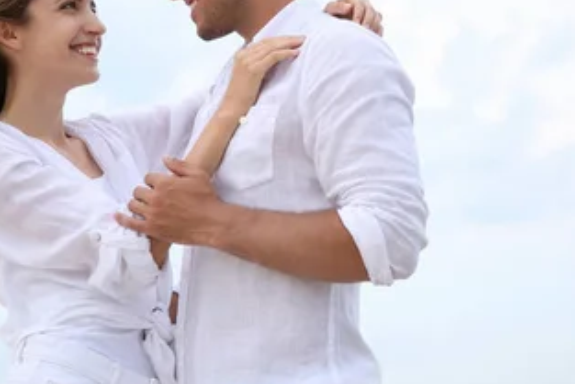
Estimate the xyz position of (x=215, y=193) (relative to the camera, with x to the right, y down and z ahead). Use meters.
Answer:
(-0.15, 0.00, 2.81)

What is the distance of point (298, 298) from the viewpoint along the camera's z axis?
2.81 meters

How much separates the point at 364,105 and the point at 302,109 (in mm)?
152

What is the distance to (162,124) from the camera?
3709 mm

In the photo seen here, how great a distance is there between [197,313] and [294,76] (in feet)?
1.82

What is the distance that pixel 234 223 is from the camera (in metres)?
2.74

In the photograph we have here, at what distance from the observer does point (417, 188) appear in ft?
9.02

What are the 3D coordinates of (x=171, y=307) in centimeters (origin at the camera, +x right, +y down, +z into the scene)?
(-28, 28, 325)

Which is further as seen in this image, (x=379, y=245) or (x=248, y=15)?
(x=248, y=15)

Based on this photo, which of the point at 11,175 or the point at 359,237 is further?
the point at 11,175

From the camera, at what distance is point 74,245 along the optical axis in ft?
10.0

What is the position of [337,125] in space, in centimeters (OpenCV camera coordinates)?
(10, -14, 275)

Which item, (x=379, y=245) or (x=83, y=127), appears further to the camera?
(x=83, y=127)

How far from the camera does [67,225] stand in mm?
3106

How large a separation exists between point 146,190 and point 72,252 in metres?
0.30

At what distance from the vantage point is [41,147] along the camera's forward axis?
3.31 metres

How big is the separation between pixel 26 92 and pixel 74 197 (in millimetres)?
471

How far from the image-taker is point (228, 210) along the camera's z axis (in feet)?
9.05

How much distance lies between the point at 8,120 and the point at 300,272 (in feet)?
3.70

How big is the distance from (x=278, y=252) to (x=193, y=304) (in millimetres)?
303

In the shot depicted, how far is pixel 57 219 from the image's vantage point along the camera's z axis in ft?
10.2
